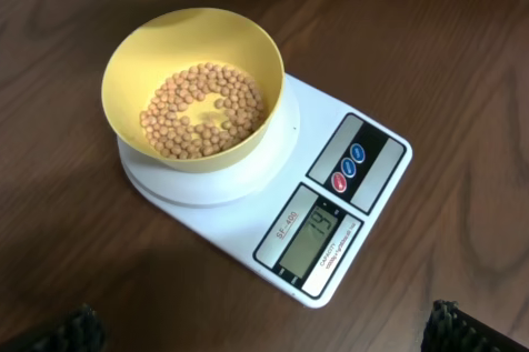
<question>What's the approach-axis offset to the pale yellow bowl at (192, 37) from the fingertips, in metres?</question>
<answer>Still 0.223 m.</answer>
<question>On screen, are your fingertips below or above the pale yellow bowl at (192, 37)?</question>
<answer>In the picture, the fingertips are below the pale yellow bowl at (192, 37).</answer>
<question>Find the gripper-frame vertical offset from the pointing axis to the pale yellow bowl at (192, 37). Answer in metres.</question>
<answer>It's 0.063 m up.</answer>
